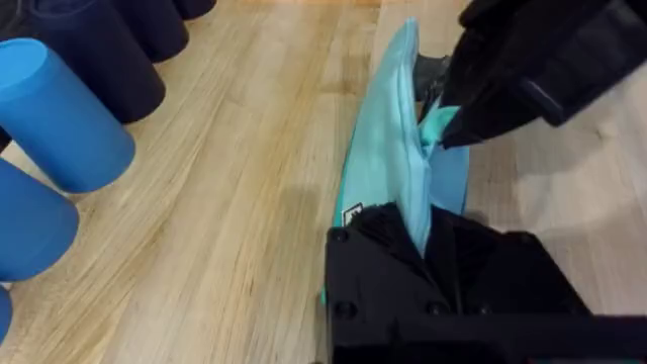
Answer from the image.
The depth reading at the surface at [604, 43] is 131 millimetres.
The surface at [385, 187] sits 201 millimetres from the camera.
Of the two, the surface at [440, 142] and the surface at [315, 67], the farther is the surface at [315, 67].
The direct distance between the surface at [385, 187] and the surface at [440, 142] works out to 38 millimetres.
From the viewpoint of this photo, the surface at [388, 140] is 206 millimetres away.
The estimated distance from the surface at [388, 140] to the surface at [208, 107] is 217 millimetres.
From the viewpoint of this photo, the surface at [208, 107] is 358 millimetres away.
